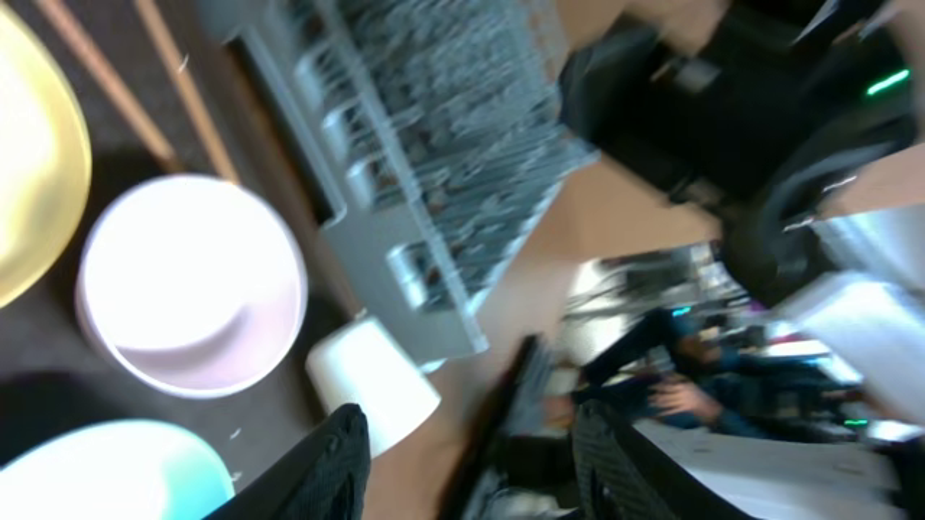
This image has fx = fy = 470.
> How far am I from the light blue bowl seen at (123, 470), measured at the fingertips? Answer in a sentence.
Right now, the light blue bowl is 24.7 cm from the gripper tips.
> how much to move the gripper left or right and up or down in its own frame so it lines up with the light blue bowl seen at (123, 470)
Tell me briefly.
You'd move 18.1 cm left and 13.5 cm down.
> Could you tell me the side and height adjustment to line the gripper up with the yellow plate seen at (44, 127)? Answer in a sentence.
In the wrist camera view, aligning the jaws with the yellow plate takes a move of 21.8 cm left and 2.8 cm up.
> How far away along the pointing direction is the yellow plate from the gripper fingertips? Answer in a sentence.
The approach depth from the fingertips to the yellow plate is about 17.5 cm.
